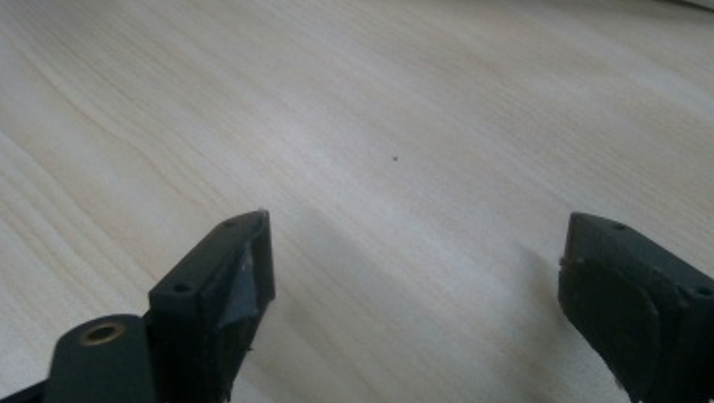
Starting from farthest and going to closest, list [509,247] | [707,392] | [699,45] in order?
1. [699,45]
2. [509,247]
3. [707,392]

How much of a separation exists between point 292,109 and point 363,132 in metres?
0.03

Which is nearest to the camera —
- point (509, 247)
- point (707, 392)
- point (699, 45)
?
point (707, 392)

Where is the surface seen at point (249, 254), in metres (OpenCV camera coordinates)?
(-0.020, 0.010, 0.080)

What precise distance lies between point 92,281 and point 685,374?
13.8 centimetres

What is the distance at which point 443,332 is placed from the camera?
0.358 feet

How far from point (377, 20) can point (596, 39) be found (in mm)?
77

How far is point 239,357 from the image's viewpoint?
7.5 centimetres

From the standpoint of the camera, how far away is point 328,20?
6.06 inches

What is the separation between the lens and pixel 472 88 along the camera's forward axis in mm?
138

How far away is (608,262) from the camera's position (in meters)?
0.07

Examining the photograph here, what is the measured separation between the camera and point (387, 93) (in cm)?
14.0

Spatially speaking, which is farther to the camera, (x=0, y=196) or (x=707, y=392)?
(x=0, y=196)

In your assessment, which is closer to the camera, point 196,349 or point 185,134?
point 196,349

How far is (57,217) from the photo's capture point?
13.1 cm

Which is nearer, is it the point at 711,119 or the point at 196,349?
the point at 196,349

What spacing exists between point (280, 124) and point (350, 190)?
0.03 m

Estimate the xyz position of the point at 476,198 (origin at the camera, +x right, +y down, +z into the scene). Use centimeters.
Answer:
(3.5, -0.1, 12.3)

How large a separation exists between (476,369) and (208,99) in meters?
0.12

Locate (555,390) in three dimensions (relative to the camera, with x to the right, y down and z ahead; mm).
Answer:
(50, 47, 101)

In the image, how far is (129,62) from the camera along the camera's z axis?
0.15m

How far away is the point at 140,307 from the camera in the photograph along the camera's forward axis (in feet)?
0.39
